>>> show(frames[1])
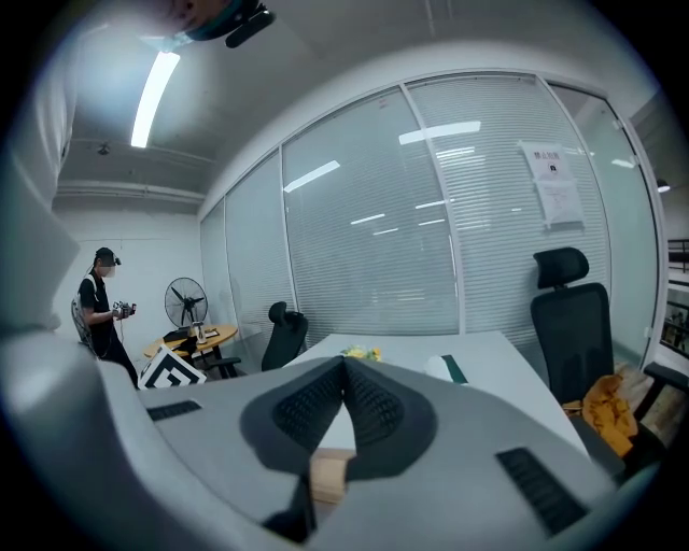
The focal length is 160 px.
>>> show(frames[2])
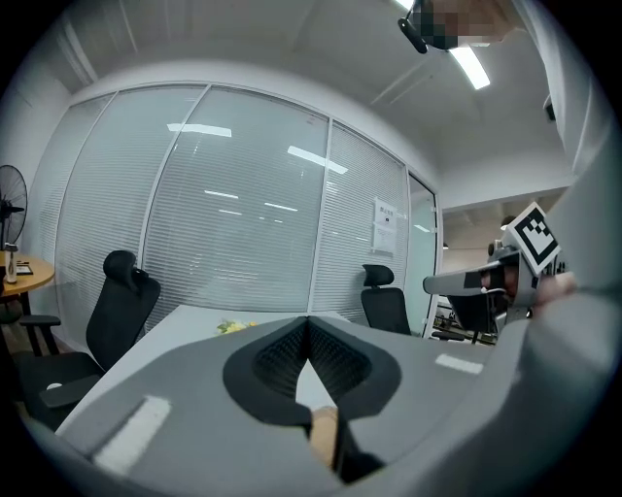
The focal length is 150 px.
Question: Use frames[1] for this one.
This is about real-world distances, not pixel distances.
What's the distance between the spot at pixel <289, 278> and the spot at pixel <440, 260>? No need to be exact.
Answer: Straight-line distance, the spot at pixel <289, 278> to the spot at pixel <440, 260>: 41 inches.

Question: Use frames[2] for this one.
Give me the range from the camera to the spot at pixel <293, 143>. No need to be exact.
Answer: The spot at pixel <293, 143> is at a depth of 37 inches.

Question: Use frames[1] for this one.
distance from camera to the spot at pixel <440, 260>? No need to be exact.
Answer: The distance between the camera and the spot at pixel <440, 260> comes out to 30 inches.

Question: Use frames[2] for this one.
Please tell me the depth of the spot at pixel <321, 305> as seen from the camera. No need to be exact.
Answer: The camera is separated from the spot at pixel <321, 305> by 39 inches.

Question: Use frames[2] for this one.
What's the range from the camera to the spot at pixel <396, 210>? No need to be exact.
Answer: The range from the camera to the spot at pixel <396, 210> is 54 inches.

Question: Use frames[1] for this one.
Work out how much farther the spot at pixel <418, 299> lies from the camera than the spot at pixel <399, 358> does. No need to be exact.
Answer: The extra depth of the spot at pixel <418, 299> over the spot at pixel <399, 358> is 7 inches.

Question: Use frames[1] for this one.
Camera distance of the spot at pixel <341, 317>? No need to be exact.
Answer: The z-distance from the camera to the spot at pixel <341, 317> is 41 inches.

